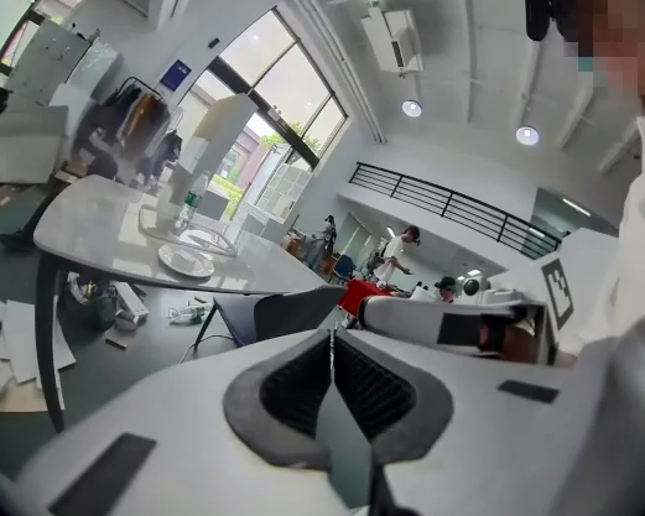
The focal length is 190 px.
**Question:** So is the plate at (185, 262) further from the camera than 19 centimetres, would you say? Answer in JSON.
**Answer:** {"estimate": true}

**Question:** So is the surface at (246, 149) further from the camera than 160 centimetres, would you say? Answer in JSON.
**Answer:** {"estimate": true}

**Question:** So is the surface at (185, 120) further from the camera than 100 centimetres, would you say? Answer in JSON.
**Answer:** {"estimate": true}

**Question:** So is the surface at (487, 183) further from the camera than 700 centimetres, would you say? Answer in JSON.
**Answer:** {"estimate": false}

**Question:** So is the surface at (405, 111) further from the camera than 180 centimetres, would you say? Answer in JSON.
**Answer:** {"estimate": true}

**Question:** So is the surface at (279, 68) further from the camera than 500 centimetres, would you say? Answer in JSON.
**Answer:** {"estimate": false}

